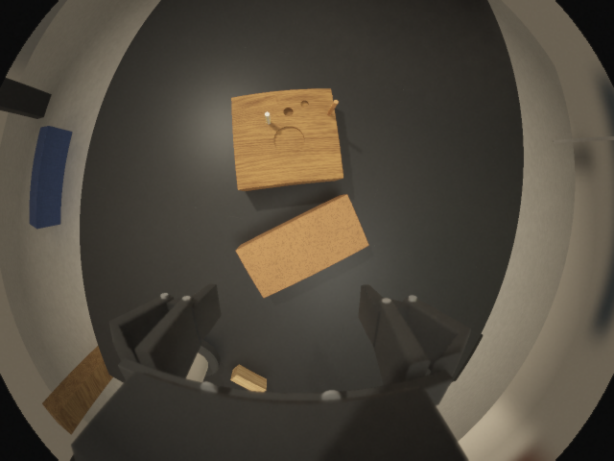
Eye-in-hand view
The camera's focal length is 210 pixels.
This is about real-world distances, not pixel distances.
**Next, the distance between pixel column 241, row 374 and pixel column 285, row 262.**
Approximately 24 centimetres.

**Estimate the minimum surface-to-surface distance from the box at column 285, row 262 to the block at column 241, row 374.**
Approximately 18 centimetres.

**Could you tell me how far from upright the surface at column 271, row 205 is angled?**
Approximately 90 degrees.

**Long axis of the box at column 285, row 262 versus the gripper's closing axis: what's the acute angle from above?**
Approximately 26 degrees.

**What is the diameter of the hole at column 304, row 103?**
Approximately 1 centimetre.

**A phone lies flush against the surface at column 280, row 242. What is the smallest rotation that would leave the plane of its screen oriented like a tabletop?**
Approximately 0 degrees.

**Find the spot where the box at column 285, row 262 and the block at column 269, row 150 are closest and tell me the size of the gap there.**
Approximately 2 centimetres.

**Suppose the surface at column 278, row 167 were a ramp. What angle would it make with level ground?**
Approximately 0 degrees.

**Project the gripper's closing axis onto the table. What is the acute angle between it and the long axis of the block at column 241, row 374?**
Approximately 42 degrees.

